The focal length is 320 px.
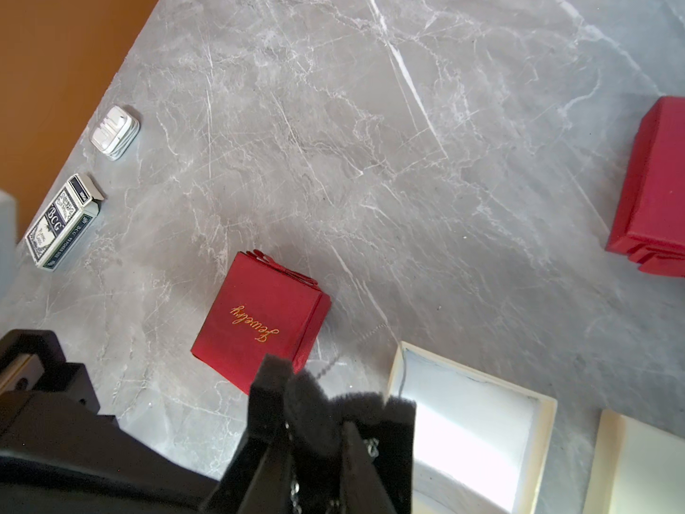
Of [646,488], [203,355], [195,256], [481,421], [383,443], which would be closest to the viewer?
[383,443]

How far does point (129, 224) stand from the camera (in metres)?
0.354

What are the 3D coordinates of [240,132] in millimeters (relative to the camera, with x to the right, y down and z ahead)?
(-113, -127, 341)

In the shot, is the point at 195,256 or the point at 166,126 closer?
the point at 195,256

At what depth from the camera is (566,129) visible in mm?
246

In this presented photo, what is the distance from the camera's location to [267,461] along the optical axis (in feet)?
0.249

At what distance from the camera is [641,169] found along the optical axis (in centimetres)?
19.9

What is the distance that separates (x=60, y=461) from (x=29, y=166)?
21.51 inches

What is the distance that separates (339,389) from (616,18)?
1.095 feet

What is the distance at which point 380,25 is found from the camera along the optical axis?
324 mm

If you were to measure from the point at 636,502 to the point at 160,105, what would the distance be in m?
0.532

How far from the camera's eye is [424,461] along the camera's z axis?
213mm

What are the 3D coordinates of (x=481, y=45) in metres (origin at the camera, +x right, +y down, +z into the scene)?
(0.117, -0.169, 0.285)

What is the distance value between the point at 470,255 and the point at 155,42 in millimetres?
503

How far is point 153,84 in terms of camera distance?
1.357 feet

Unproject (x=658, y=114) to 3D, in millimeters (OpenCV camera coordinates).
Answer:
(181, -76, 200)

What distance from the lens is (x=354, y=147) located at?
29.4 centimetres

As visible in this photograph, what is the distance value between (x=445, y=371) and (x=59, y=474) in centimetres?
20.6

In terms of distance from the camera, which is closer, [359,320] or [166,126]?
[359,320]

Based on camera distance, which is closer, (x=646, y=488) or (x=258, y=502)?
(x=258, y=502)

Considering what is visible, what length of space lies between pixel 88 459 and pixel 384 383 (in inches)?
7.17

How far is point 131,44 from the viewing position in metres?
0.482

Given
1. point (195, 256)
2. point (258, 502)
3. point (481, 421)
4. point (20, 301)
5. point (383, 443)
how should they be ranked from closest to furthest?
1. point (258, 502)
2. point (383, 443)
3. point (481, 421)
4. point (195, 256)
5. point (20, 301)
